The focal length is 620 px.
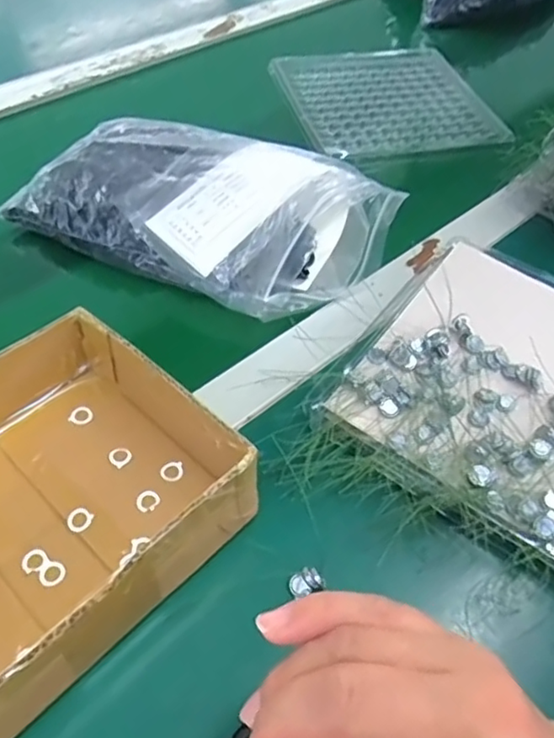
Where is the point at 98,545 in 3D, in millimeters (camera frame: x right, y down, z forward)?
(-96, 96, 332)

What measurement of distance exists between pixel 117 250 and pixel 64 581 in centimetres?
25.4

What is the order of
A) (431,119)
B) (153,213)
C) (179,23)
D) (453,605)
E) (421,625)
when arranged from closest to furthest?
(421,625) → (453,605) → (153,213) → (431,119) → (179,23)

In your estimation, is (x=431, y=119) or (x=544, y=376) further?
(x=431, y=119)

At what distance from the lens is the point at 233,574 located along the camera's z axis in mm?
332

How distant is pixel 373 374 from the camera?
392 millimetres

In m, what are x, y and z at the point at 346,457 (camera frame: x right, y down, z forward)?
(0.041, 0.052, 0.362)

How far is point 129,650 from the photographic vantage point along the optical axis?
0.999ft

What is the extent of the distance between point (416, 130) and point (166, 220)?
1.049 ft

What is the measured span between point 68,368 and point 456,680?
30.0 centimetres

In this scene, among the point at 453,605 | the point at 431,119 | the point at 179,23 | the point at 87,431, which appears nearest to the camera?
the point at 453,605

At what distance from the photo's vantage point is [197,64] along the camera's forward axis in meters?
0.772

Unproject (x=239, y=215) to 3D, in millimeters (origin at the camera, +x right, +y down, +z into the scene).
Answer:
(-29, -117, 473)

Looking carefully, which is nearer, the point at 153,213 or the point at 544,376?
the point at 544,376

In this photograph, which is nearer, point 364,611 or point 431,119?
point 364,611

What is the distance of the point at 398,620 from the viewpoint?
7.51 inches

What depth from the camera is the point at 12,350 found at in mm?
353

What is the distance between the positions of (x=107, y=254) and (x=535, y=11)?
782 mm

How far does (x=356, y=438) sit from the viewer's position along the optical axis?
1.205ft

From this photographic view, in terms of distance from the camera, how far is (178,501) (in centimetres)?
35.2

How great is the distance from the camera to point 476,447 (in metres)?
0.358

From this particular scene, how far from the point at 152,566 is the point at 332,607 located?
120 millimetres

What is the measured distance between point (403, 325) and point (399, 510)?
0.439 feet
